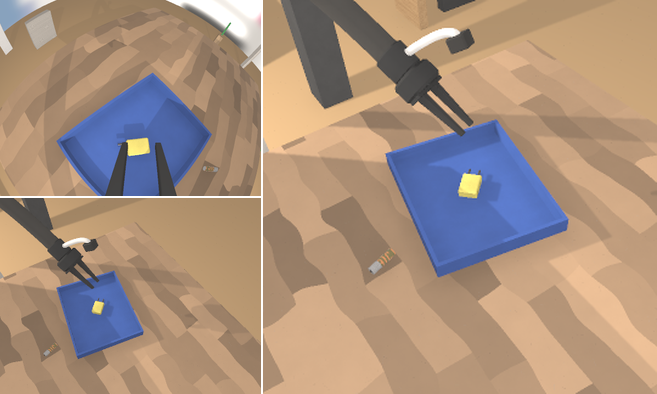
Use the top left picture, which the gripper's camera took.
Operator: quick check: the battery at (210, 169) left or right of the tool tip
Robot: Relative to my fingers, the battery at (210, 169) is on my right.
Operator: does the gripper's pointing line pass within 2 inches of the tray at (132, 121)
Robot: No.
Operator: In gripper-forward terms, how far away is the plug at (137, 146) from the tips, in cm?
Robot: The approach-axis offset between the TCP and the plug at (137, 146) is 7.2 centimetres.
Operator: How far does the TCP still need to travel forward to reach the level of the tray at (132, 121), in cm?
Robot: The tray at (132, 121) lies ahead of the gripper tips, along the gripper axis, by 12.7 centimetres.
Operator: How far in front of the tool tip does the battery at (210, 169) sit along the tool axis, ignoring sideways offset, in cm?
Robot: Moving straight along its axis, the tool tip reaches the level of the battery at (210, 169) after 4.0 centimetres.
